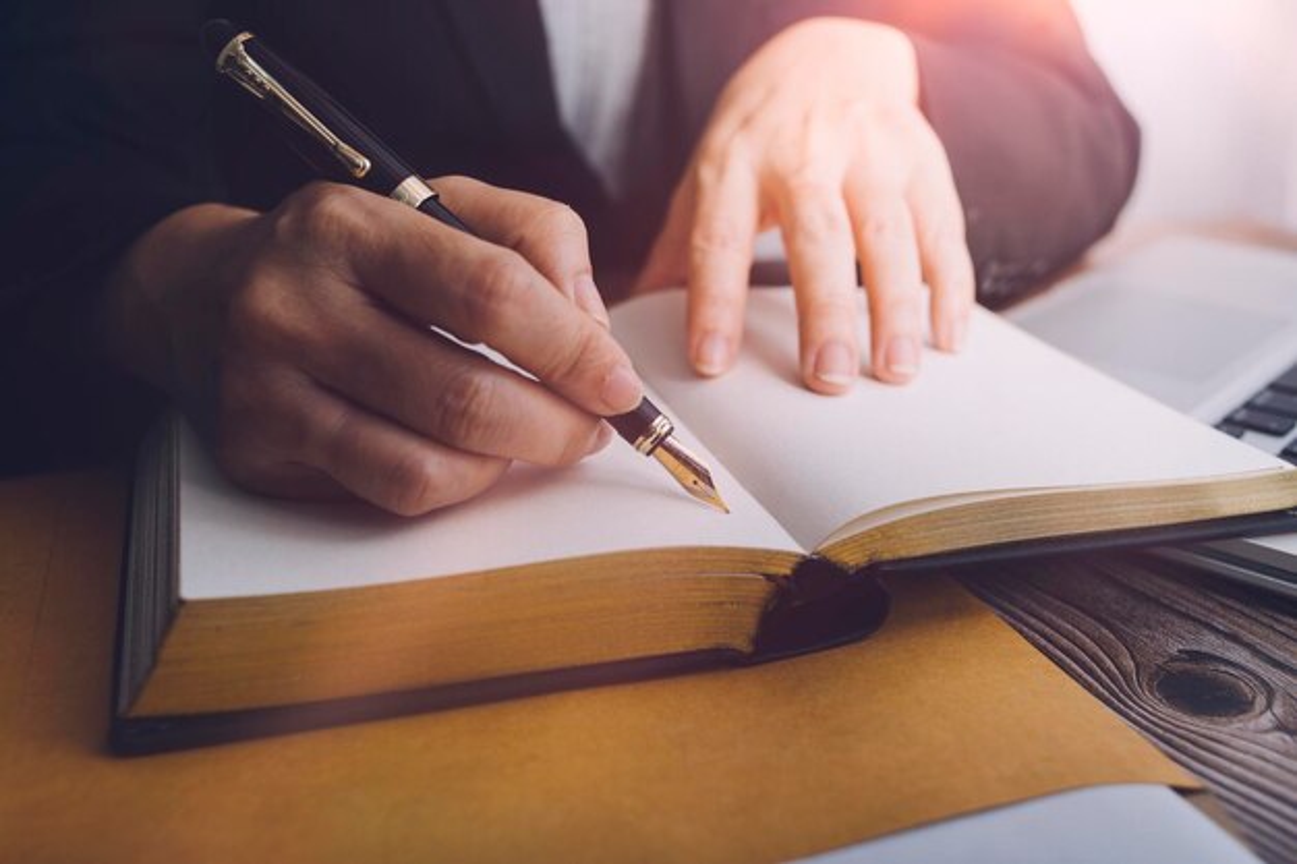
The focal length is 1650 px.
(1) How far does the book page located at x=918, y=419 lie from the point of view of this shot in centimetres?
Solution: about 35.3 cm
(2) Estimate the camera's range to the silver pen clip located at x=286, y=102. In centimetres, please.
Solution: about 32.6 cm
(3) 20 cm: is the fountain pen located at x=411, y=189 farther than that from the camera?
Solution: yes
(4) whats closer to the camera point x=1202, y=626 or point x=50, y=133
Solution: point x=1202, y=626
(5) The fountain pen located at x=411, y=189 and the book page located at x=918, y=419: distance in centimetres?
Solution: about 11.7 cm
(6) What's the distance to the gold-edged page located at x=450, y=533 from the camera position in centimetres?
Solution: about 30.1 cm
